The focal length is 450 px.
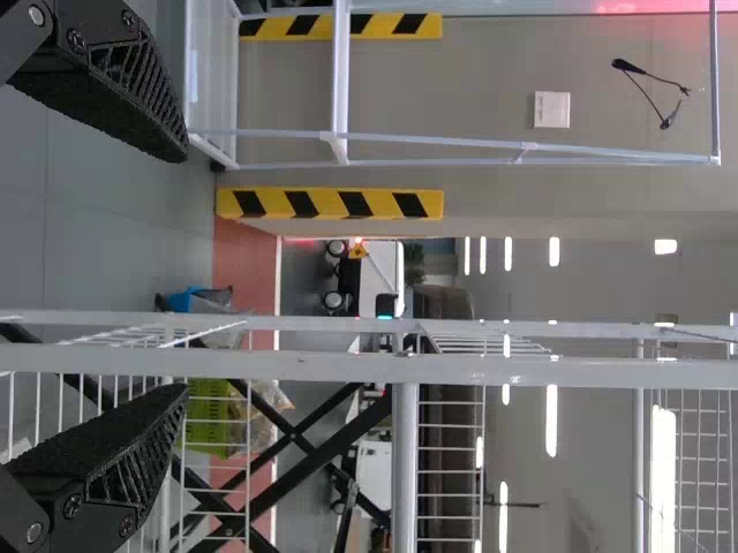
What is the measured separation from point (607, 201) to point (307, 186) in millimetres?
1008

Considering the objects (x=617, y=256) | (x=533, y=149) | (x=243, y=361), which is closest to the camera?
(x=243, y=361)

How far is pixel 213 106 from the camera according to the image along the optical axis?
1.483 metres

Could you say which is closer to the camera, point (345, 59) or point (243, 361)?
point (243, 361)

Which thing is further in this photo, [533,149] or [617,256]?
[617,256]

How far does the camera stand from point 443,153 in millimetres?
1525

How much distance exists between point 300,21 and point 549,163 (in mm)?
993

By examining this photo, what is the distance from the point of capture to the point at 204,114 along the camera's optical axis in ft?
4.679

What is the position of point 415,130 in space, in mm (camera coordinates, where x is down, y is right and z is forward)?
(-485, 163, 1551)

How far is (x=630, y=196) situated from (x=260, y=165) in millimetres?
1240

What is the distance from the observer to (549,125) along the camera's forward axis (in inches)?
59.61

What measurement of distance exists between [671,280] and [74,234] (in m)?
2.913

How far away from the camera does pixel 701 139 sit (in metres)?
1.475

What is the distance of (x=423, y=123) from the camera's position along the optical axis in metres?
1.548

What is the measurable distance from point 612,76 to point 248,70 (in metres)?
1.258

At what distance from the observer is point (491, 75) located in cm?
154.0

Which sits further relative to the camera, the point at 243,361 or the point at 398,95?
the point at 398,95

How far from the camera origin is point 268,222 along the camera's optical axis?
6.083 feet

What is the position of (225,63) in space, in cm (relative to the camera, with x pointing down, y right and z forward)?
(-71.9, -49.2, 155.3)

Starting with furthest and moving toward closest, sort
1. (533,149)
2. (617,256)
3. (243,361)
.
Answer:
1. (617,256)
2. (533,149)
3. (243,361)

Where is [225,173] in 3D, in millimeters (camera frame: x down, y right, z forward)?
(-352, -508, 1612)

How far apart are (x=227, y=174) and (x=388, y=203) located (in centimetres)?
58.2

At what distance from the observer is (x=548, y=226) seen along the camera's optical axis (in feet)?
5.838
